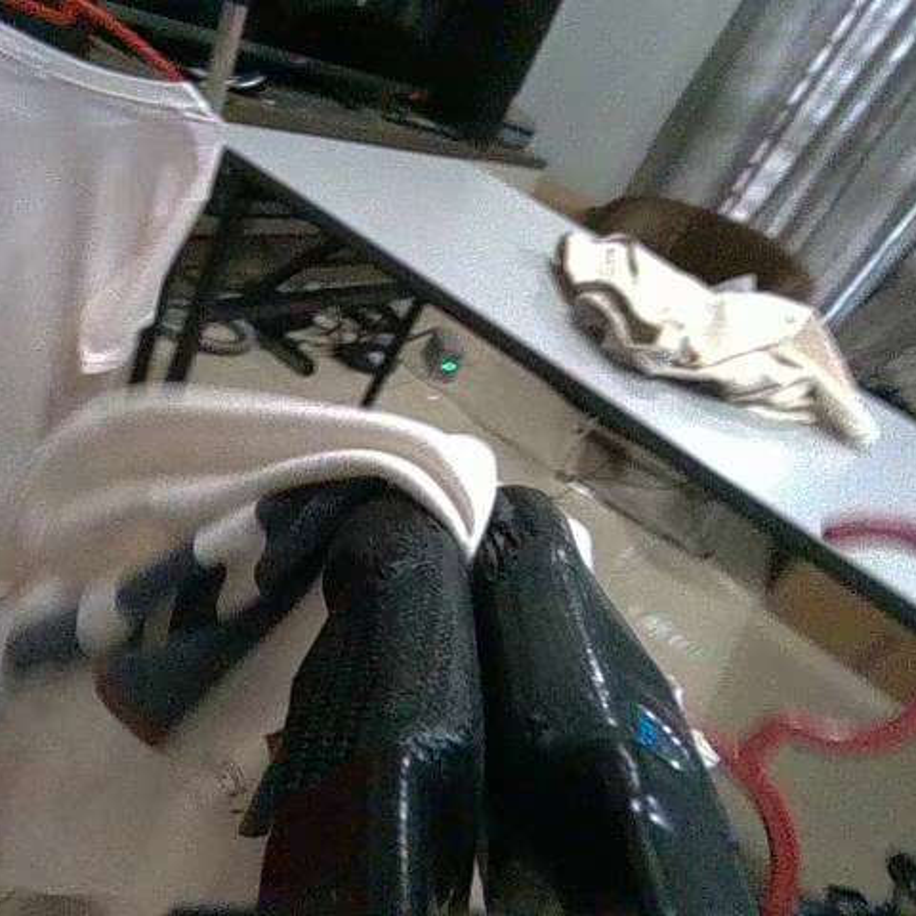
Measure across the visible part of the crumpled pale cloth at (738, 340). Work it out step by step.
Physical span ≈ 34.6 cm
Edges: (562, 278), (855, 382)
Span in pixels = √((855 − 562)² + (382 − 278)²) = 311 px
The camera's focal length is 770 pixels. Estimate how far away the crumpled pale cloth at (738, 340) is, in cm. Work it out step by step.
Depth = focal length × physical span ÷ span in pixels = 770 × 34.6 ÷ 311 = 85.7 cm
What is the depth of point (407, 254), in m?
0.776
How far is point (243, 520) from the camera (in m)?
0.103
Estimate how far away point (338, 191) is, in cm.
85.8
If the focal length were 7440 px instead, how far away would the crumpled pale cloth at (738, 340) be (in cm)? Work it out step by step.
Depth = focal length × physical span ÷ span in pixels = 7440 × 34.6 ÷ 311 = 827.7 cm
